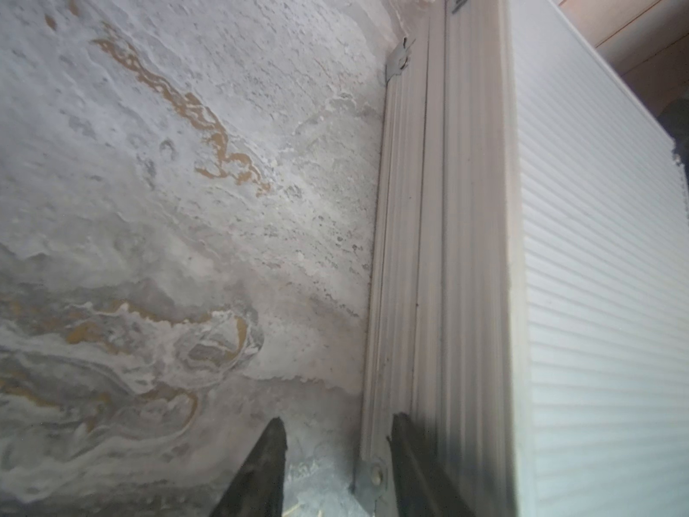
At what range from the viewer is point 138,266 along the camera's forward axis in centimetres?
9.3

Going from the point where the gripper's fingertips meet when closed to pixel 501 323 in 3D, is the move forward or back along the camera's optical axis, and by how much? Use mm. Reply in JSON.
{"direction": "back", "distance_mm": 18}

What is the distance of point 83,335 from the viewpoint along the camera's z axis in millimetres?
84

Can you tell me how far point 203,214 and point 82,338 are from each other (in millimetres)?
50

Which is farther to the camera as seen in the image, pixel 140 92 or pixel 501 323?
pixel 140 92

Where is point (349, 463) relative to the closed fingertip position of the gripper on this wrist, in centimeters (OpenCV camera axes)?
(0.3, 2.6, 2.2)

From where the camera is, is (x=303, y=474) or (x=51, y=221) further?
(x=303, y=474)

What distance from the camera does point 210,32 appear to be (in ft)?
0.39

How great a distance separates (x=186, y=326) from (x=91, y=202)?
4.7 cm

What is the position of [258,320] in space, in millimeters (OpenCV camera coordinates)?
(-33, 22, 109)

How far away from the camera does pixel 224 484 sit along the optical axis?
9.4 cm

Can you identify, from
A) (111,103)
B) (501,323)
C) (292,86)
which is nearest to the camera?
(501,323)

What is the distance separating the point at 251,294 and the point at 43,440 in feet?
0.22

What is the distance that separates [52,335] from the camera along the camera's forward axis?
0.08 metres

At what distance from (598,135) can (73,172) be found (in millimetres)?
206

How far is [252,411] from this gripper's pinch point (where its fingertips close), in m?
0.03

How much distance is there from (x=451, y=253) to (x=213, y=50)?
4.71 inches

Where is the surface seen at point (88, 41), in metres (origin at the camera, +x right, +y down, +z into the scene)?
(-0.086, -0.069, 0.097)

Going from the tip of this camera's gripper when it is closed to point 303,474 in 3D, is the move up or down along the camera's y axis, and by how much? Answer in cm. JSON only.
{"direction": "down", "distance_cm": 2.4}

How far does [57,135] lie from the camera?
8.9 cm

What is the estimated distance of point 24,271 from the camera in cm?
8.0

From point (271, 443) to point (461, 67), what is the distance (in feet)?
0.46

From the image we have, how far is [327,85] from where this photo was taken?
0.14 m

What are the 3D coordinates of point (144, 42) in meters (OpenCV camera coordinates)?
(-0.073, -0.074, 0.106)

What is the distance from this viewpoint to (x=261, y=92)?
125 mm

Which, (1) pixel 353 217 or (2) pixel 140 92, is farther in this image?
(1) pixel 353 217

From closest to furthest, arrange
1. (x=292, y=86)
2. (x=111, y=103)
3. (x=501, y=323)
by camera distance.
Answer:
1. (x=501, y=323)
2. (x=111, y=103)
3. (x=292, y=86)
